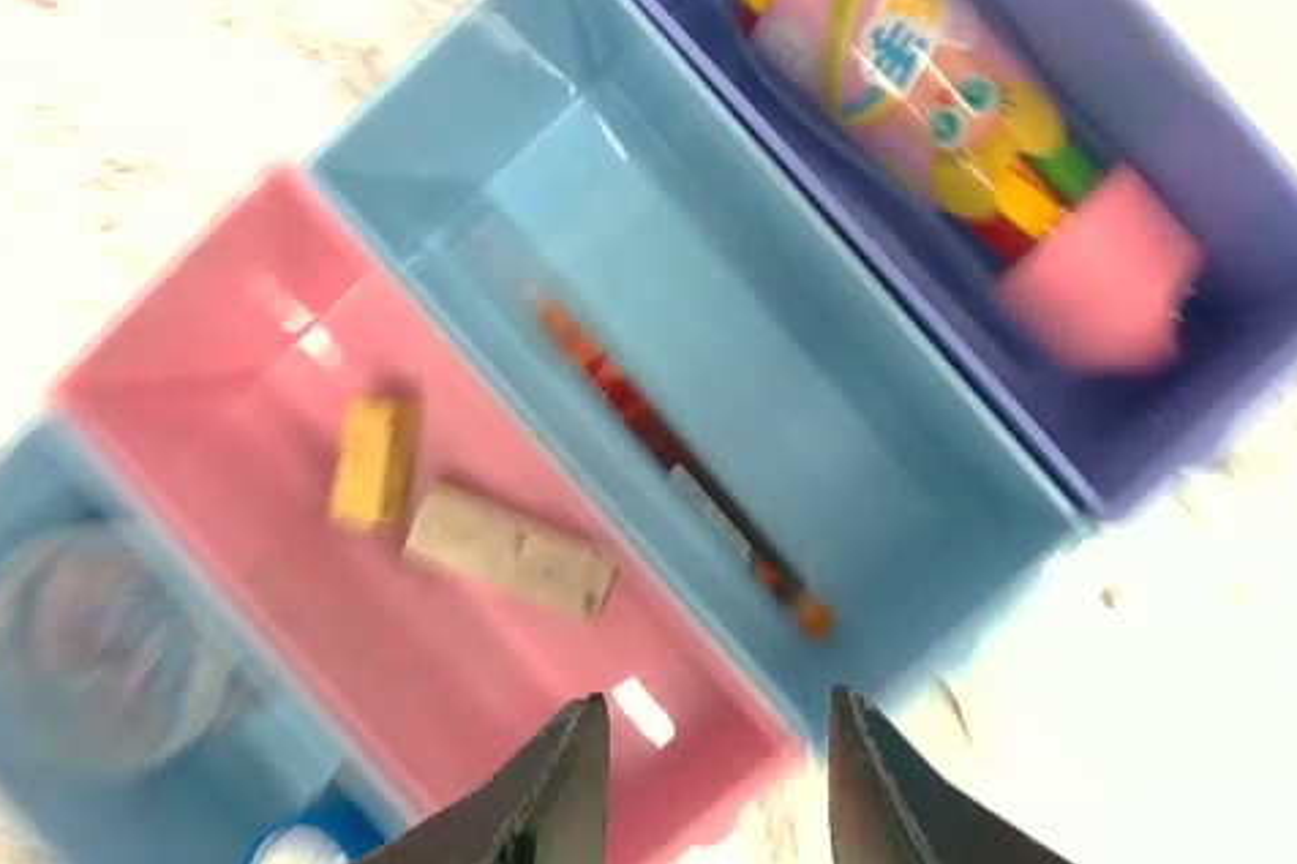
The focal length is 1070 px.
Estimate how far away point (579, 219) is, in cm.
28.7
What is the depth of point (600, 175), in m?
0.29
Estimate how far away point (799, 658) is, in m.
0.29
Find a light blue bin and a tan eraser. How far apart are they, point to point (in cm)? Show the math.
Light blue bin: pixel (543, 148), depth ~ 28.6 cm
Tan eraser: pixel (472, 535), depth ~ 28.2 cm
Gap across the image ~ 10.6 cm
Depth gap = 28.6 - 28.2 = 0.4 cm
Straight-line distance = sqrt(gap across the image**2 + depth gap**2) = sqrt(10.6**2 + 0.4**2) = 10.6 cm
